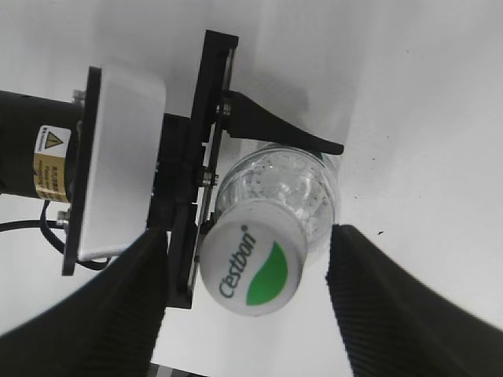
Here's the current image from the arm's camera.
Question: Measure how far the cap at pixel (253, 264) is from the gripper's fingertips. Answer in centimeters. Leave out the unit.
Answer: 1.1

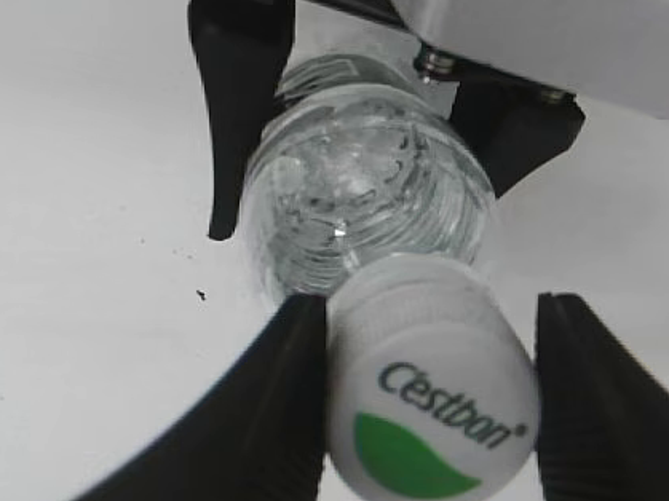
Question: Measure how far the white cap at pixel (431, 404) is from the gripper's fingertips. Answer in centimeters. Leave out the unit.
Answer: 1.8

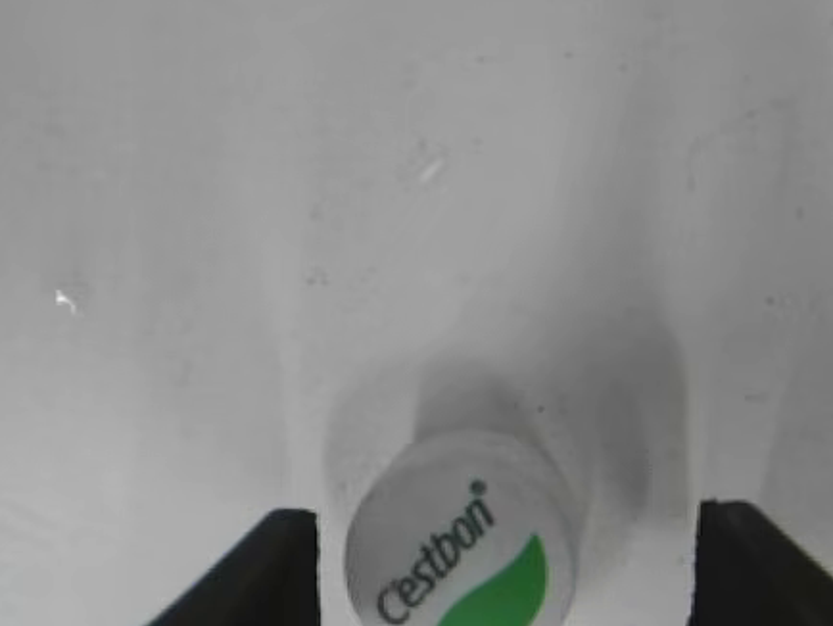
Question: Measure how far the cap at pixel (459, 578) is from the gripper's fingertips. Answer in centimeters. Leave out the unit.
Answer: 0.7

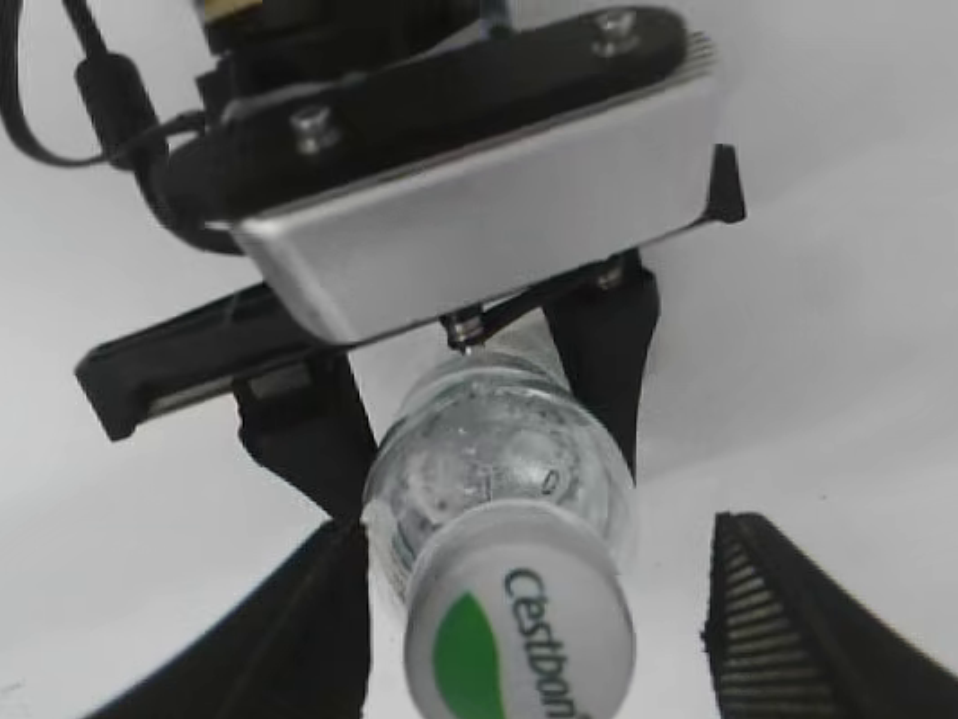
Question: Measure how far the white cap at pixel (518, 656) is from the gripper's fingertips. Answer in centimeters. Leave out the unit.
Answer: 1.2

